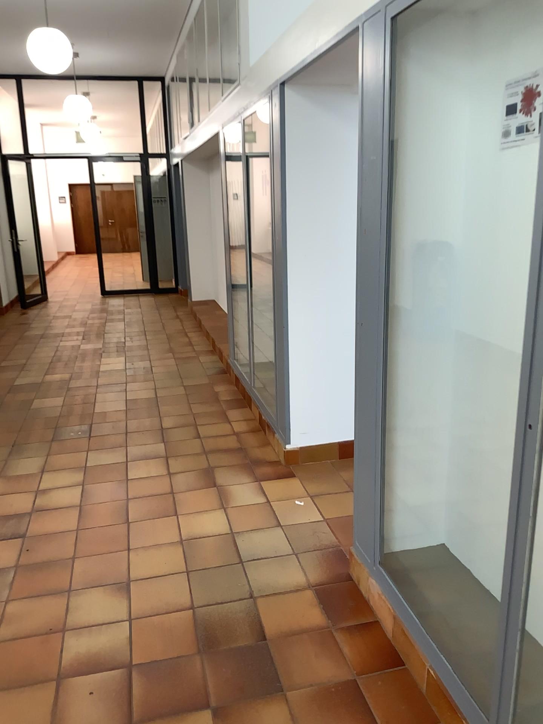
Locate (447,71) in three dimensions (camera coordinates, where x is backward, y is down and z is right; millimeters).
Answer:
(-2113, -996, 620)

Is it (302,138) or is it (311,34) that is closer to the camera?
(311,34)

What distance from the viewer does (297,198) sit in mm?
3361

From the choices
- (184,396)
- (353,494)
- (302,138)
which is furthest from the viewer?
(184,396)

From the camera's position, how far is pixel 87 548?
281 centimetres

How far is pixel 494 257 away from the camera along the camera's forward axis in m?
2.07

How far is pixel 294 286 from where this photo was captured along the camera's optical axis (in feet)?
11.4

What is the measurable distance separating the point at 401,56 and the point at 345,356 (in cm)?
181

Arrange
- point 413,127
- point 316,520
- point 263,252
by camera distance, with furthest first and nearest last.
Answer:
point 263,252 > point 316,520 > point 413,127

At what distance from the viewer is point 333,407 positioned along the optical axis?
144 inches

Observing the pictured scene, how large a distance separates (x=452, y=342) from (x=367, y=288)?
1.49 ft

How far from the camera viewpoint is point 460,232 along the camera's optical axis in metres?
2.26

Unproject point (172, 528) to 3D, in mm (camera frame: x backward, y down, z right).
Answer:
(-2963, 861, -482)

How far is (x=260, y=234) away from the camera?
4.30 meters

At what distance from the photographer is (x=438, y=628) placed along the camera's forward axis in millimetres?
2074

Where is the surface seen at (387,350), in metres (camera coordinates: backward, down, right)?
(-2.34, -0.01, 0.46)

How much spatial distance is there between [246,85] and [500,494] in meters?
2.80

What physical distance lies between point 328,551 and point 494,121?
1901 mm

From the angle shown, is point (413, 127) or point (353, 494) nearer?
point (413, 127)

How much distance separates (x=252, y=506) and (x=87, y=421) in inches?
68.9

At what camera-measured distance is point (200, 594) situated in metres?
2.47

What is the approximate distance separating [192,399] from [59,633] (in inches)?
103

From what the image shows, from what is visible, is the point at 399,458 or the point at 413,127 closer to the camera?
the point at 413,127
